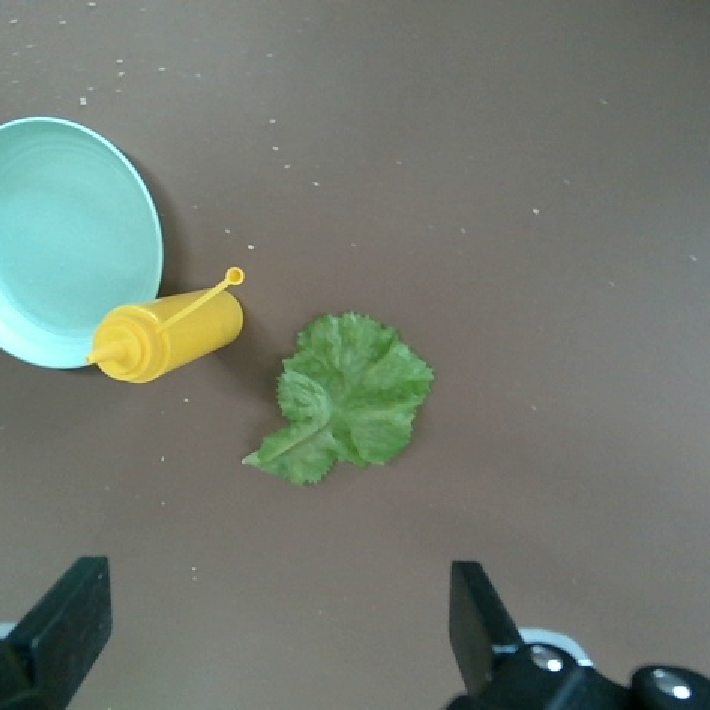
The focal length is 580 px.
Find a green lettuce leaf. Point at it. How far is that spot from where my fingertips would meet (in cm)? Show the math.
Where the fingertips would meet: pixel (285, 574), depth ≈ 16.4 cm
Green lettuce leaf: pixel (351, 389), depth ≈ 45.8 cm
Forward = object depth − fingertip depth = 45.8 − 16.4 = 29.4 cm
Right of the fingertips ≈ 3.3 cm
Down from the fingertips ≈ -3.9 cm
Straight-line distance = √(forward² + right² + down²) = √(29.4² + 3.3² + (-3.9)²) = 29.8 cm
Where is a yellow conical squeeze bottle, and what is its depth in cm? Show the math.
Pixel: (144, 338)
Edges: (159, 299), (182, 364)
Span in the image = √((182 − 159)² + (364 − 299)²) = 69 px
Physical span ≈ 4.3 cm
Distance = focal length × physical span ÷ span in the image = 580 × 4.3 ÷ 69 = 36.1 cm
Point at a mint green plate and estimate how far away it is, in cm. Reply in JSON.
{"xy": [51, 236], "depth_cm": 48.6}
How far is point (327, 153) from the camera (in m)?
0.436
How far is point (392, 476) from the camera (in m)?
0.479
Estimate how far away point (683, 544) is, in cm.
44.5
